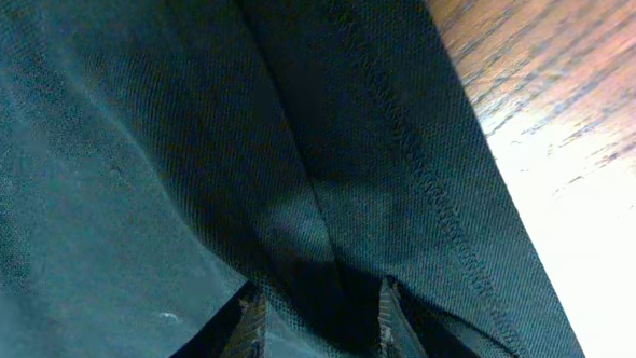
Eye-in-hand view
What's the camera's distance to the cloth near [141, 147], in mm? Leave out the unit. Answer: 100
Check whether pixel [243, 149] lies at a greater depth than pixel [284, 339]. (yes/no) Answer: no
Of pixel [443, 36] and pixel [105, 205], is the latter farther from the camera? (yes/no) Answer: yes
How far back from the lens is pixel [343, 116], in mm? Leave out the unit. Answer: 87
Work out how far pixel [119, 71] is from the camera's viewpoint. Give it in mm. Leave out the unit. Answer: 90
What's the distance to pixel [519, 126] from the camera position, in mm? Leave out the unit. Answer: 80
